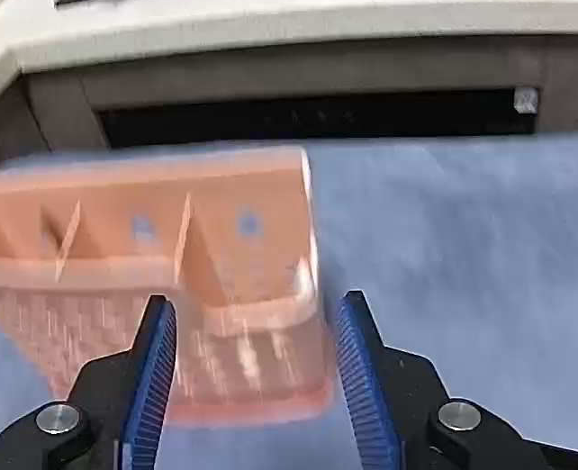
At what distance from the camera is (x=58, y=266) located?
22.4 cm

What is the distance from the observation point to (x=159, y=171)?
0.265 metres

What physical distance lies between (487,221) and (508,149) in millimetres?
86

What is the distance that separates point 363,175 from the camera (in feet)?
1.471

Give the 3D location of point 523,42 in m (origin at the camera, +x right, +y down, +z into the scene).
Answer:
(0.271, -0.211, 0.569)

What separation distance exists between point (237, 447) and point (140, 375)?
0.789 feet

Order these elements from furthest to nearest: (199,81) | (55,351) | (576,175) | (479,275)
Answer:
(199,81) > (576,175) > (479,275) > (55,351)

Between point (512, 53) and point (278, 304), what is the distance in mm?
486

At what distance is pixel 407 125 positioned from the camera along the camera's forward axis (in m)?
0.679

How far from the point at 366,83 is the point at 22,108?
0.463 m

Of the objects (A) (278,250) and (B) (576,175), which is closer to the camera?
(A) (278,250)

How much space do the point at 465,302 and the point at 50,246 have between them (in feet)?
0.853

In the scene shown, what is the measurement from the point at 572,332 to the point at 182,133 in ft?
1.843

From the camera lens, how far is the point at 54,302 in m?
0.242

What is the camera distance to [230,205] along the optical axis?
0.896ft

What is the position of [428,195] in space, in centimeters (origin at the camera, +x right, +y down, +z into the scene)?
(10.7, -2.9, 42.2)

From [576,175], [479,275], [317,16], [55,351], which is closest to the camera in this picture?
[55,351]

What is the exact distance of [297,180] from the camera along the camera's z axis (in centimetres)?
25.3

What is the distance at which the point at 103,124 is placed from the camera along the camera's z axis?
74.0 cm

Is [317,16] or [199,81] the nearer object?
[317,16]

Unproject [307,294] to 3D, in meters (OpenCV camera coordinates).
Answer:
(0.008, 0.027, 0.249)

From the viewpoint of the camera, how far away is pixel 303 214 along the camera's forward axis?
263mm

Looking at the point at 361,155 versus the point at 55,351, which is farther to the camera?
the point at 361,155
